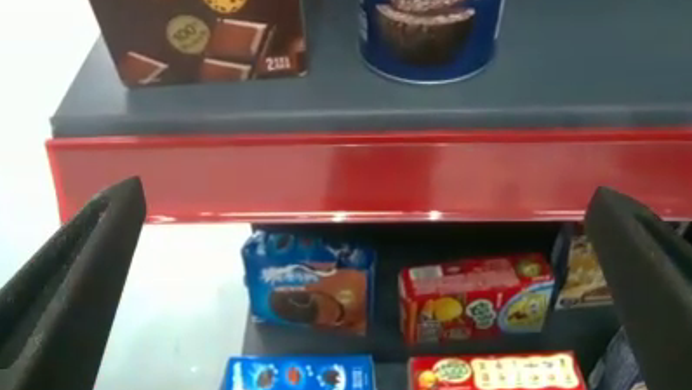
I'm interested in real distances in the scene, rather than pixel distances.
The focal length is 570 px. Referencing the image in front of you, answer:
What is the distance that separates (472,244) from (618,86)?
13.25 inches

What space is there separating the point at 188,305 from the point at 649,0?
103.2 centimetres

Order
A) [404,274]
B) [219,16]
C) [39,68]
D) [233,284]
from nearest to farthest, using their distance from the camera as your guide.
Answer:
[219,16] → [404,274] → [233,284] → [39,68]

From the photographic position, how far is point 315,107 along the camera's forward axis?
0.793ft

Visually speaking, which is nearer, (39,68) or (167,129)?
(167,129)

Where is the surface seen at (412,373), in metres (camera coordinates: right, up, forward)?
(0.056, -0.151, 0.473)

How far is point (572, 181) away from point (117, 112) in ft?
0.637

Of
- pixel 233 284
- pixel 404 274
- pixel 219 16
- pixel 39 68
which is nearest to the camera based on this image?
pixel 219 16

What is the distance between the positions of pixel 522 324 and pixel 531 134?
1.232 feet

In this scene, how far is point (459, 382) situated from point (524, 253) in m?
0.156

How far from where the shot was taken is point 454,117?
237 mm

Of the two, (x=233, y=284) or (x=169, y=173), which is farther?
(x=233, y=284)

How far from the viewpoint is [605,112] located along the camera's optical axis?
235 mm

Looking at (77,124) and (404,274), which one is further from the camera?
(404,274)

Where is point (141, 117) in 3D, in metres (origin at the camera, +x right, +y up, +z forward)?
(-0.087, 0.033, 0.241)

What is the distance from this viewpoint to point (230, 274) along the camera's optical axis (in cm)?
120.2

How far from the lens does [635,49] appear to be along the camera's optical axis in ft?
0.867

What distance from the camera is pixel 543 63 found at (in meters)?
0.257

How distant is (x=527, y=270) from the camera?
0.536 metres

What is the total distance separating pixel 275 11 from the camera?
235 millimetres

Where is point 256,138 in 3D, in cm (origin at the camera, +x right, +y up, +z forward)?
(-3.7, 2.3, 23.6)

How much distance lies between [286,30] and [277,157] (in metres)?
0.053

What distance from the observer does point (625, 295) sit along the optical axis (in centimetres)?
11.2
